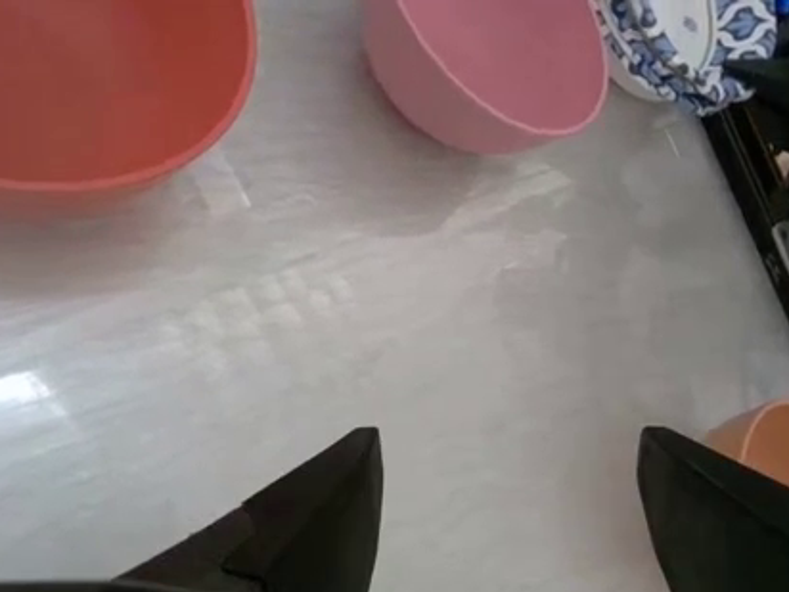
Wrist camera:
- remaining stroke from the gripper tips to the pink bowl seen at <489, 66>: 34.5 cm
